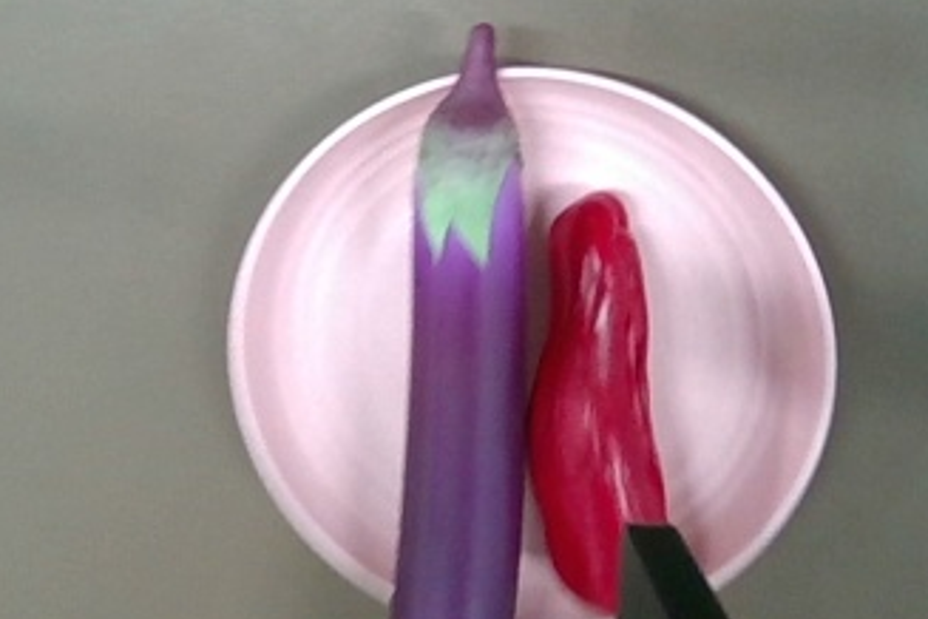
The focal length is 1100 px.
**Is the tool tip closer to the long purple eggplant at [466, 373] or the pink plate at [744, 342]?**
long purple eggplant

